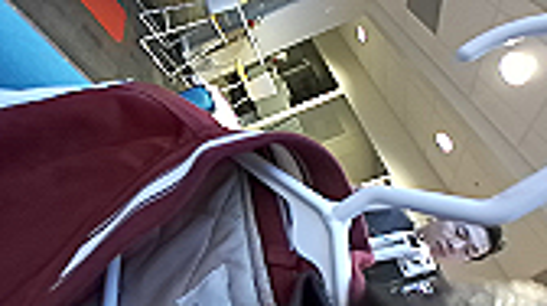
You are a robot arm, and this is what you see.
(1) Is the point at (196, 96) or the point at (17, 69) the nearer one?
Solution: point at (17, 69)
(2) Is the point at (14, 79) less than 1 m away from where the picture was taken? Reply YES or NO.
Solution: YES
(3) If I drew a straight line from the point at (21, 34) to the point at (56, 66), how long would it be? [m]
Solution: 0.069
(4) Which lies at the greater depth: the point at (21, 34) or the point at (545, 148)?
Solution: point at (545, 148)
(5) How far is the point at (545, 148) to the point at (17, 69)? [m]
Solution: 2.743
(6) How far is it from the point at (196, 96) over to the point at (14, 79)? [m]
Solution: 1.090
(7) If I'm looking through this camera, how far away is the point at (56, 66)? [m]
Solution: 0.549
